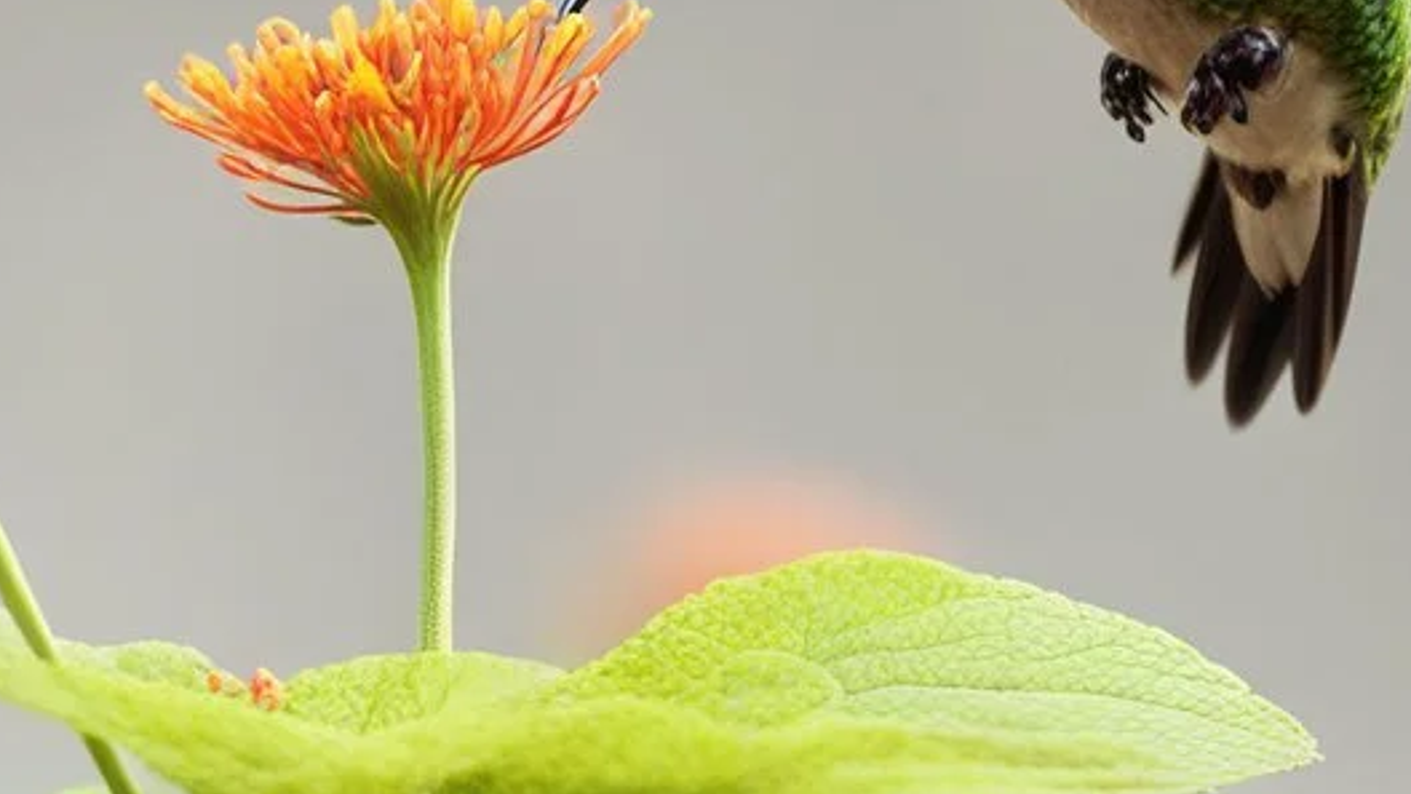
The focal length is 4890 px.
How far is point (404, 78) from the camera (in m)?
0.305
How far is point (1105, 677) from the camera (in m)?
0.294
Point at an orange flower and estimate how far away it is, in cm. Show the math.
Location: (394, 100)
Edges: (159, 113), (626, 46)
Span in the image = √((626 − 159)² + (113 − 46)²) = 472 px
Real span ≈ 2.9 cm
Distance = focal length × real span ÷ span in the image = 4890 × 2.9 ÷ 472 = 30.0 cm
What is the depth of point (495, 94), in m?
0.304
